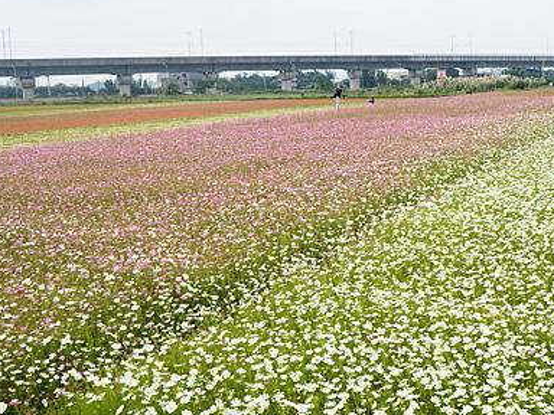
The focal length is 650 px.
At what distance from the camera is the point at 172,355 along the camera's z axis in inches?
329

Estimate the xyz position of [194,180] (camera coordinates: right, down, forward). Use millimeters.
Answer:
(-2778, -901, 21693)

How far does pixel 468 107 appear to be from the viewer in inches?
2190

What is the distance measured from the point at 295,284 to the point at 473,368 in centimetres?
402

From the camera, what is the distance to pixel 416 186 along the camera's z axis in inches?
763

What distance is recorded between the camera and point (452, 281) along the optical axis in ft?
34.5

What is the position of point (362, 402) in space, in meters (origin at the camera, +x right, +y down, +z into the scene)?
(0.91, 2.06, 6.86)

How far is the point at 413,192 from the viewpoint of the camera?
60.9 ft

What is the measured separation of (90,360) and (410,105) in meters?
57.6

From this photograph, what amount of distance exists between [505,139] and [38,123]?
42.3 meters

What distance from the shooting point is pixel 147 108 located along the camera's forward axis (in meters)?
78.2

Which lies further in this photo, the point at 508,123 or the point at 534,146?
the point at 508,123

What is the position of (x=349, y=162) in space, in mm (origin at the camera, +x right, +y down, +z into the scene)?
(2791, -1742, 24585)

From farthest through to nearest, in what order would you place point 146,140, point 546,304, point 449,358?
point 146,140 > point 546,304 > point 449,358

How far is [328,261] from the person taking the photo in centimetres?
1229

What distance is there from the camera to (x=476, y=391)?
6.92 meters

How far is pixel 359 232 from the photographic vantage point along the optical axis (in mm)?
14319

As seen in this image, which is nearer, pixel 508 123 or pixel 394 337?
pixel 394 337

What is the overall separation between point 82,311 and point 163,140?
27.4 m

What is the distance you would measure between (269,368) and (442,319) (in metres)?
2.76

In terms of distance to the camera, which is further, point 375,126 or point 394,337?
point 375,126

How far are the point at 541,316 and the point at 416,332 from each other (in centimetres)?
185

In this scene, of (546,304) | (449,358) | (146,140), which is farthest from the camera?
(146,140)
